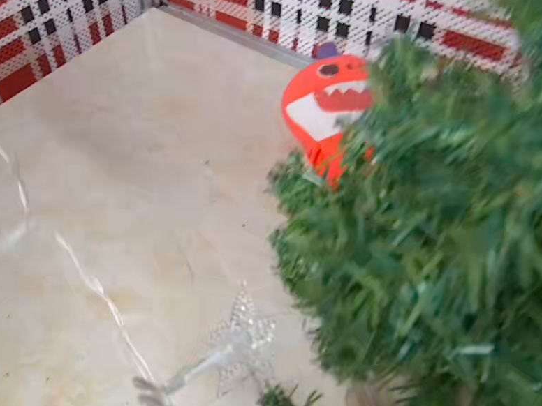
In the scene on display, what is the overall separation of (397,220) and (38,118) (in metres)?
0.567

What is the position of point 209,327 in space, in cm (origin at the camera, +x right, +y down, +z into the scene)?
(-6.0, 10.8, 43.6)

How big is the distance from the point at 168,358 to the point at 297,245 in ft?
0.836

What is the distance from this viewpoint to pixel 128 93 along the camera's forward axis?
644mm

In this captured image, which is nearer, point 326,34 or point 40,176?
point 40,176

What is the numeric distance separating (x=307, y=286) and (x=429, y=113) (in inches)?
3.28

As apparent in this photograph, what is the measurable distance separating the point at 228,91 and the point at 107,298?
0.332m

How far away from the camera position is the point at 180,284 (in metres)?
0.461

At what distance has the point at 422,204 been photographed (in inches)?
7.52

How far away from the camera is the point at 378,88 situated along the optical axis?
0.226 metres

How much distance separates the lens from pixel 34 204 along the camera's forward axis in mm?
508

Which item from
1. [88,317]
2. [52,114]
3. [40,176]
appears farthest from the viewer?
[52,114]

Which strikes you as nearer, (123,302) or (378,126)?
(378,126)

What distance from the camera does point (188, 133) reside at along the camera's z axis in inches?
23.52

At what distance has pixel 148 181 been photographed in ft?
1.781

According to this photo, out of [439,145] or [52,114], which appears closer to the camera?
[439,145]

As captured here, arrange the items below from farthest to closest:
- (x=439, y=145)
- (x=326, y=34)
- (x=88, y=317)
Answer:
1. (x=326, y=34)
2. (x=88, y=317)
3. (x=439, y=145)

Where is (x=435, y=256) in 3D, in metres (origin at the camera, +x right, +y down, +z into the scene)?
(0.056, 0.018, 0.182)

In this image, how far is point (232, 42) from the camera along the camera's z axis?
0.724m

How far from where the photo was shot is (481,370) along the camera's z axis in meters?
0.208

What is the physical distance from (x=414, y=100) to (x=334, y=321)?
3.66 inches

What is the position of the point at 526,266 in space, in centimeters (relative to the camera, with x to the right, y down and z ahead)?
(8.3, 2.0, 17.9)
